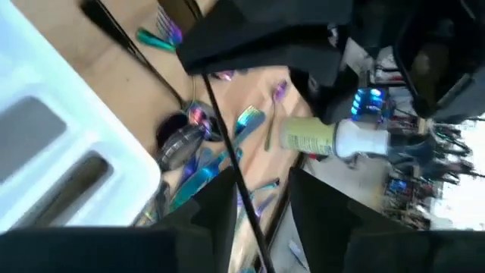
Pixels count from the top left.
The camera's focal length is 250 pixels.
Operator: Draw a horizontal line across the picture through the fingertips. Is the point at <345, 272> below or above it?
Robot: below
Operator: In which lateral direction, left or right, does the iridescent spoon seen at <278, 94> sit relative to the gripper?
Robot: right
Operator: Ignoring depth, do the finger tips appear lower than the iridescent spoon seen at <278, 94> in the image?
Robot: yes
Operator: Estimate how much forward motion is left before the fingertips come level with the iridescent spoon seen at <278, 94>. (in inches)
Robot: 14.4
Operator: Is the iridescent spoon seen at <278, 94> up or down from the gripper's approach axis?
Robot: down
